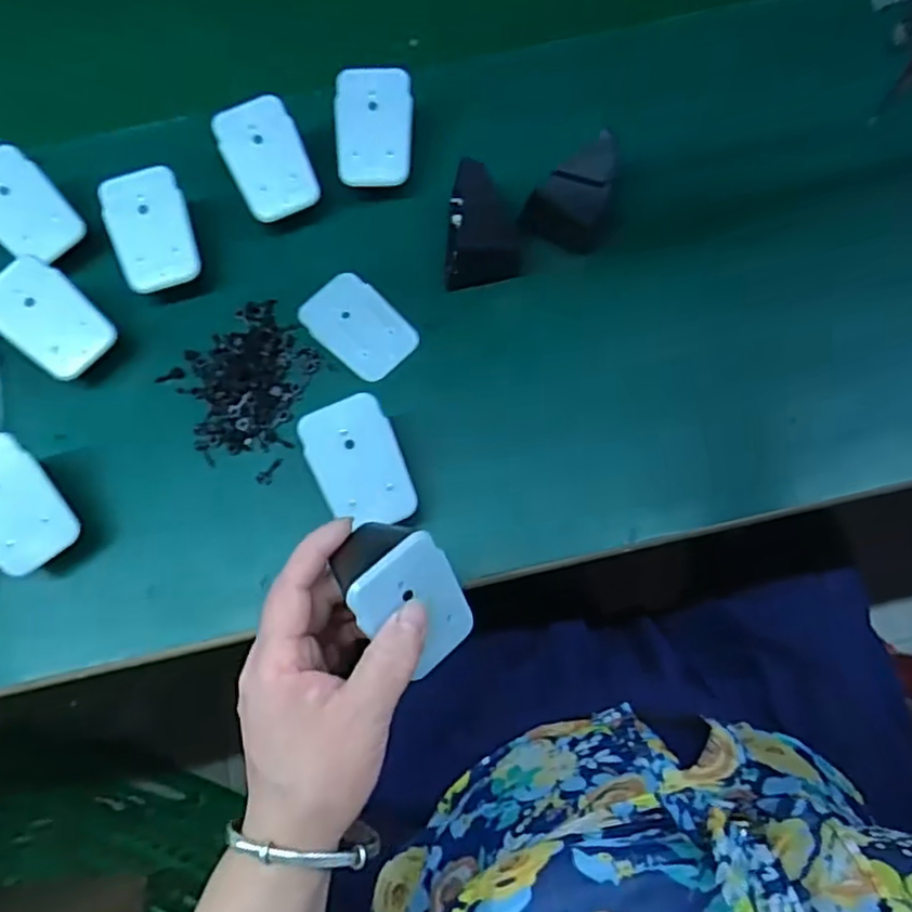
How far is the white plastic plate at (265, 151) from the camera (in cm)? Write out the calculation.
Opposite edges: (245, 102), (290, 216)
Actual size ≈ 7.5 cm
Size in pixels = √((290 − 245)² + (216 − 102)²) = 123 px
Focal length ≈ 700 px
Distance from the camera = focal length × actual size ÷ size in pixels = 700 × 7.5 ÷ 123 = 42.7 cm
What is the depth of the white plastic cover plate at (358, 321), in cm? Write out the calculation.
Opposite edges: (320, 289), (398, 366)
Actual size ≈ 6.7 cm
Size in pixels = √((398 − 320)² + (366 − 289)²) = 110 px
Distance from the camera = focal length × actual size ÷ size in pixels = 700 × 6.7 ÷ 110 = 42.6 cm
